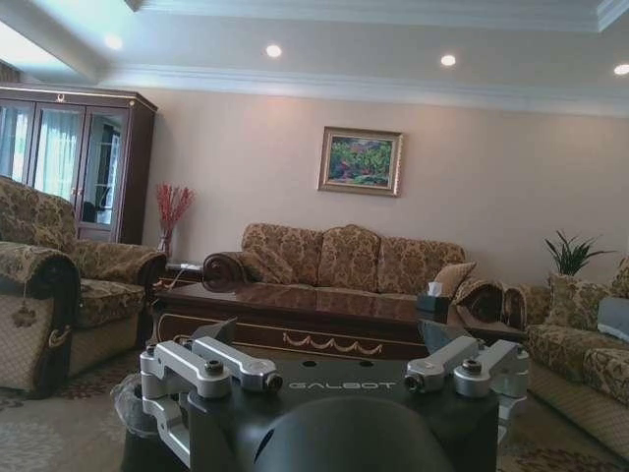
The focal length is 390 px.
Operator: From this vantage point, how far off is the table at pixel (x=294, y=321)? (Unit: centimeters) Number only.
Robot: 174.8
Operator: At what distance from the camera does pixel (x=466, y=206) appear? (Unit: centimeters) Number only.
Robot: 369.4
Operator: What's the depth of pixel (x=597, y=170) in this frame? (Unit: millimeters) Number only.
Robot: 3592
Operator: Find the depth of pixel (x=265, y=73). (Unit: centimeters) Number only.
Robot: 387.3
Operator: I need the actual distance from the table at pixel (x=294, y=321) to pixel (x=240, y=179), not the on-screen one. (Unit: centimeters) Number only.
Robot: 245.0
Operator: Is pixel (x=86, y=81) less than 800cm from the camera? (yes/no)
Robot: yes
